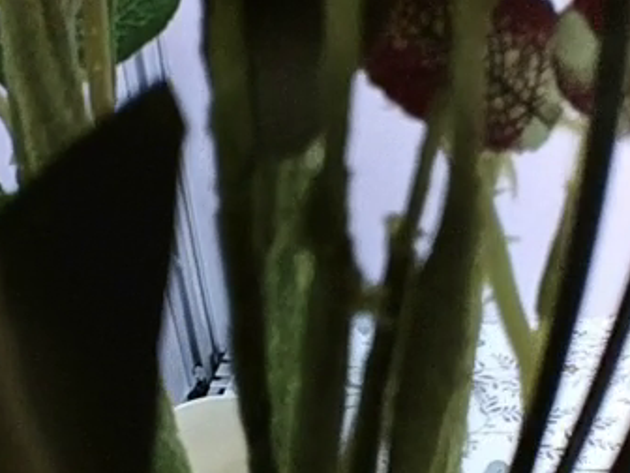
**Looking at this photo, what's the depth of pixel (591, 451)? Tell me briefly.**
About 15.9 inches from the camera.

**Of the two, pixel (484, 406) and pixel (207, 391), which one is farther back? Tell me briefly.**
Looks like pixel (207, 391).

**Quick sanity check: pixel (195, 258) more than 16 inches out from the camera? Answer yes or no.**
Yes

